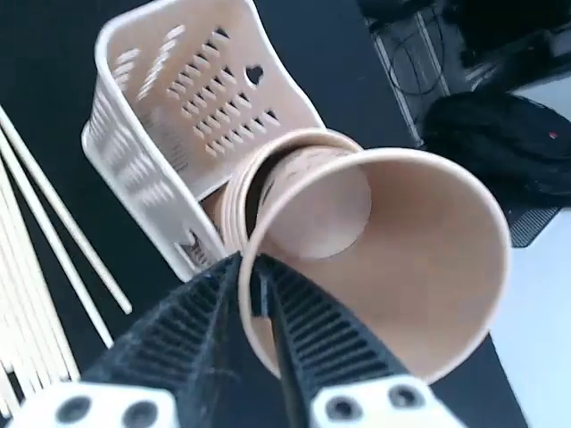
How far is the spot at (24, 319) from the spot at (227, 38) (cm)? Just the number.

22.3

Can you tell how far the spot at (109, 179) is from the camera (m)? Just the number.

0.282

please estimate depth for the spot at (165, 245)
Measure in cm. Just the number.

28.9

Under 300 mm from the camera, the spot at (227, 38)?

Yes.

